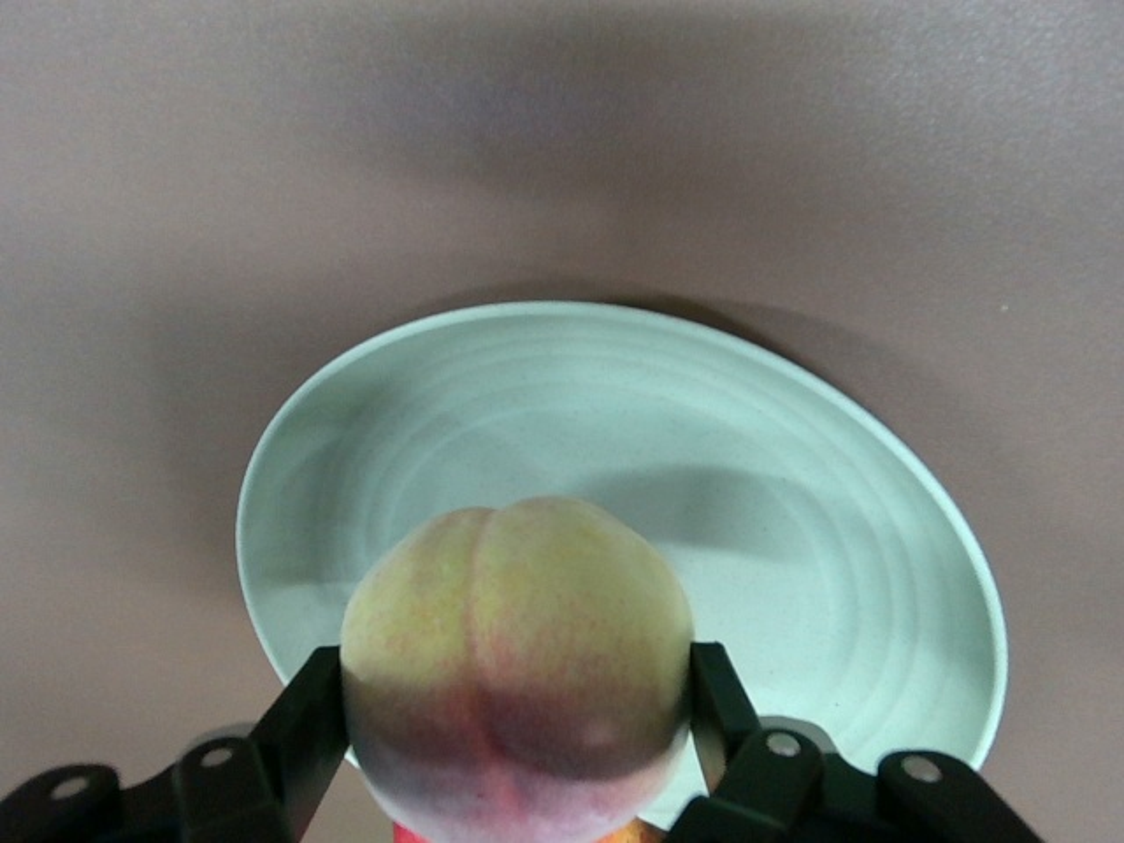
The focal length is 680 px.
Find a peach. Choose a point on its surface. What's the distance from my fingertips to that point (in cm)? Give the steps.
Where the fingertips would meet: at (521, 671), depth ≈ 16.4 cm
Peach: at (517, 641), depth ≈ 12.5 cm
Ahead = object depth - fingertip depth = 12.5 - 16.4 = -3.9 cm
Right of the fingertips ≈ 0.2 cm
Down from the fingertips ≈ -2.0 cm
Distance = √(ahead² + right² + down²) = √((-3.9)² + 0.2² + (-2.0)²) = 4.4 cm
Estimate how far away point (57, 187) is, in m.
0.197
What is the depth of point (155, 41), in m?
0.171
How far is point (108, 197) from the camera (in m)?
0.195
